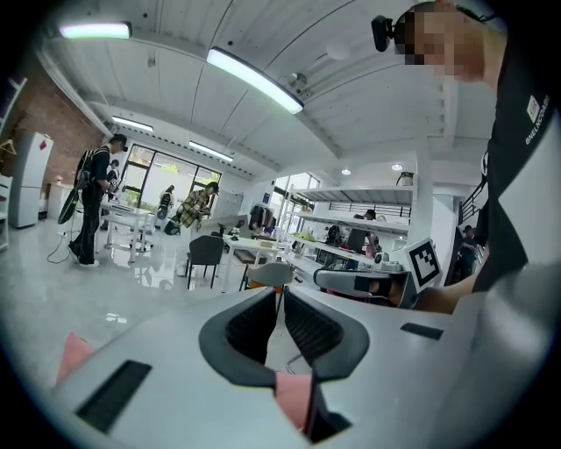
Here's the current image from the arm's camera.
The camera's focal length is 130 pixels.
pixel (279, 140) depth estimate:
276.6cm.
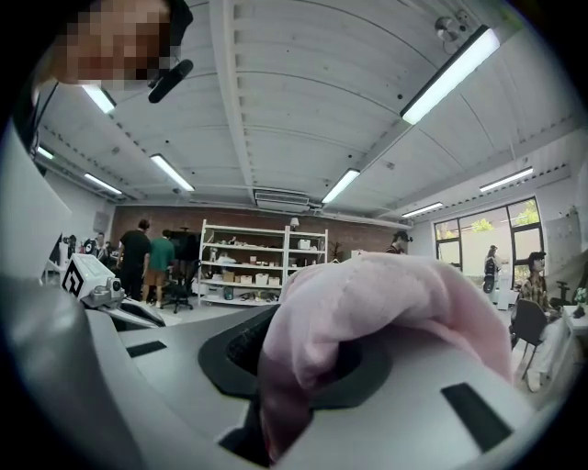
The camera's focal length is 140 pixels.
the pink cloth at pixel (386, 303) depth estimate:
6.2cm.
